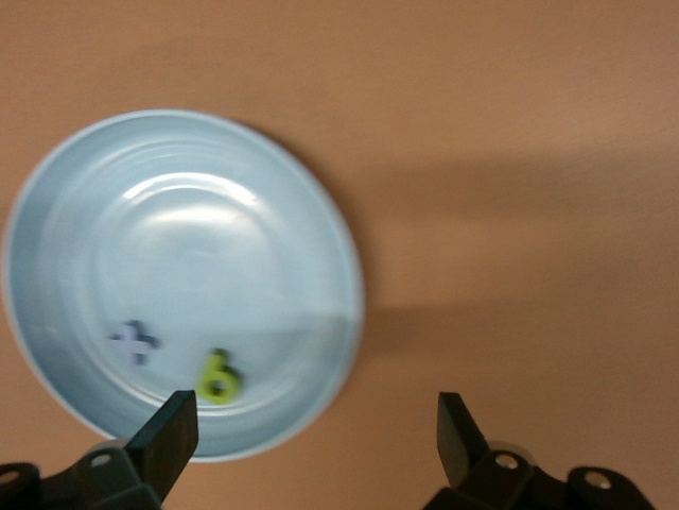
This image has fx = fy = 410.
**Question:** For alignment with the lavender letter located at (133, 342), how should the TCP move across and up or down in its own frame?
**Answer:** 11.6 centimetres left, 0.5 centimetres up

**Question:** What advance is still needed to bring the fingertips level with the lavender letter located at (133, 342)?
**Answer:** 8.2 centimetres

